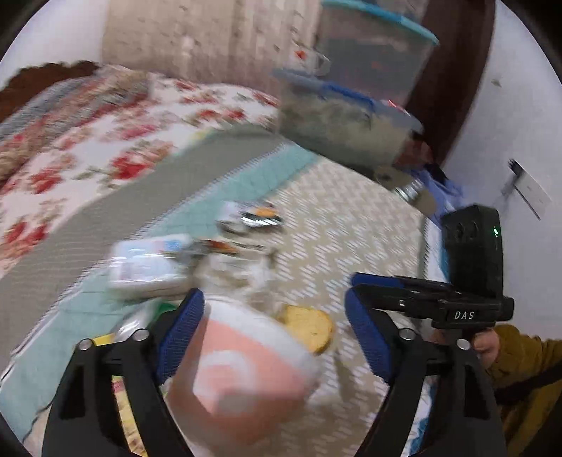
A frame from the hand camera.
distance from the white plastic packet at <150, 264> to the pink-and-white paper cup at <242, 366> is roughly 5.9 in
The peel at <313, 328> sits 7.2 in from the camera.
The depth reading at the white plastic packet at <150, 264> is 7.2 in.
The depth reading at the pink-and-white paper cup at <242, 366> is 3.4 in.
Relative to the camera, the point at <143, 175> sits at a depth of 13.9 in.
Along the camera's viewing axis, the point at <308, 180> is 16.6 in out.
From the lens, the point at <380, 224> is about 14.3 in away.
